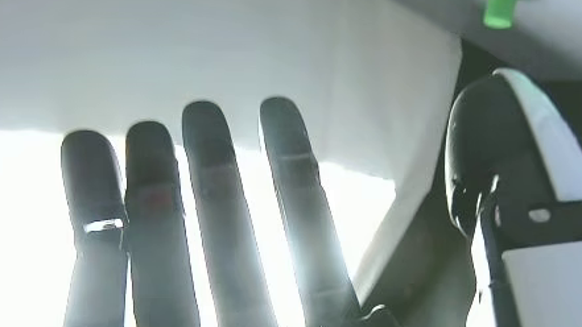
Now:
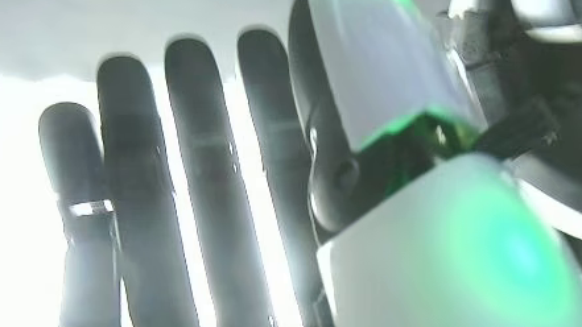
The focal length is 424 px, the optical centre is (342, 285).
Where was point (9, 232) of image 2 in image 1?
[57, 235]
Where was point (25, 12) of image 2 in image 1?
[109, 87]
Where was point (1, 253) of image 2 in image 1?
[46, 250]
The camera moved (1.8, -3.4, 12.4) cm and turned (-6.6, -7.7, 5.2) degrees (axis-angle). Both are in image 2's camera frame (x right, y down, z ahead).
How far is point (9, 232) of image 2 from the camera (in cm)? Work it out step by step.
Match in image 1: (57, 235)
Lens distortion: too large to triangulate
Depth by eye ≈ 29.4 cm
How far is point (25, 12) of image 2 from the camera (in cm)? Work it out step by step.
Match in image 1: (109, 87)
Lens distortion: too large to triangulate
Depth by eye ≈ 23.8 cm
